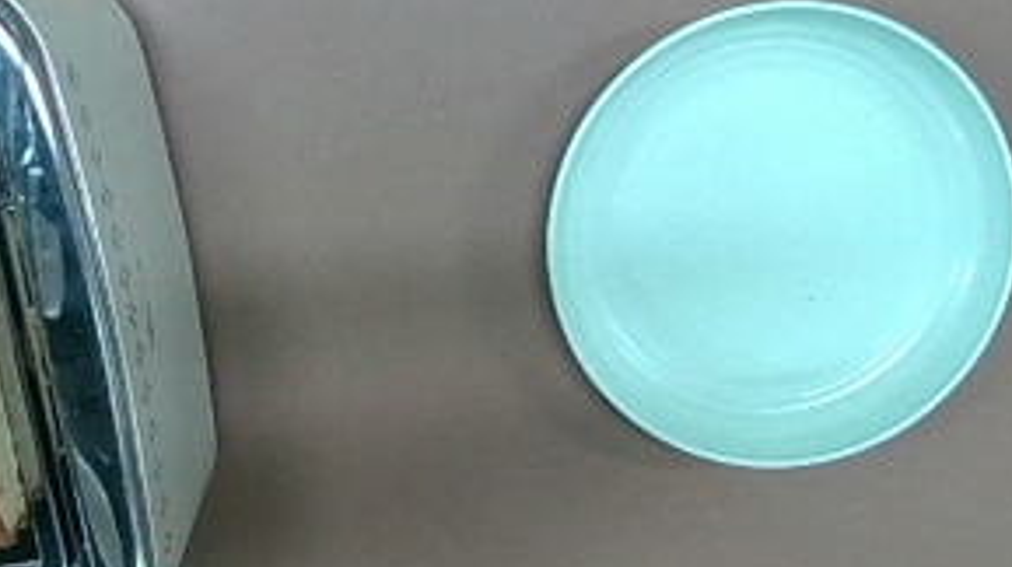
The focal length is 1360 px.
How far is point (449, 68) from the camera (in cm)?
57.6
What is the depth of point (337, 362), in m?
0.597
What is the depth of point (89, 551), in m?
0.422
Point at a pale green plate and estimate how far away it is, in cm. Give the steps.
Pixel: (782, 232)
Edges: (782, 1), (782, 467)
Apparent size = 467 - 1 = 466 px
Real size: about 20.0 cm
Depth = focal length * real size / apparent size = 1360 * 20.0 / 466 = 58.4 cm
